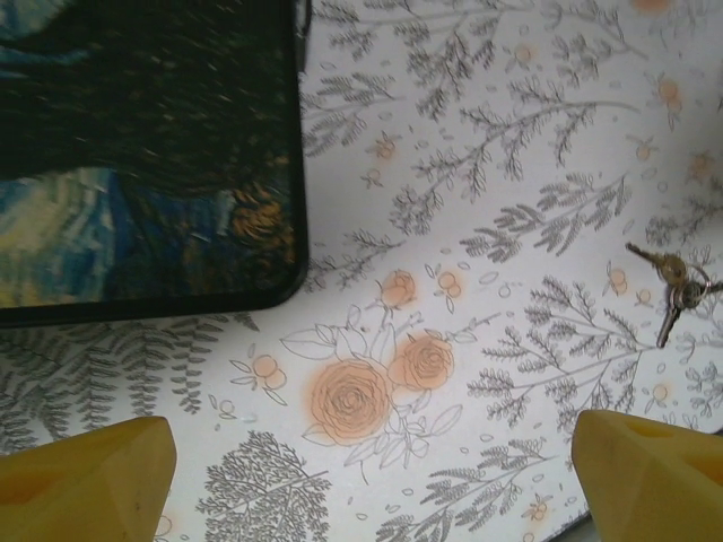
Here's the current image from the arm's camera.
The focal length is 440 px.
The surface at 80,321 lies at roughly 0.113 m from the camera.
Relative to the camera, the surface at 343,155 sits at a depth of 0.215 m.
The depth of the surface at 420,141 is 0.223 m.
